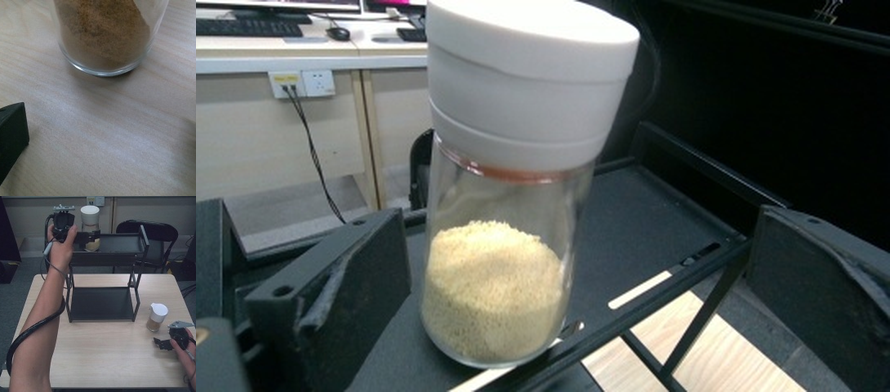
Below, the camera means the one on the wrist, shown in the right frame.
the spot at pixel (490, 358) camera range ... 13.9 centimeters.
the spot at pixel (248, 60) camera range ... 126.7 centimeters.
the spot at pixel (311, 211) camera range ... 170.3 centimeters.
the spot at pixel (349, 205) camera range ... 177.5 centimeters.
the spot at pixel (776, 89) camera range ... 111.4 centimeters.
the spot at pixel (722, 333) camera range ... 54.9 centimeters.
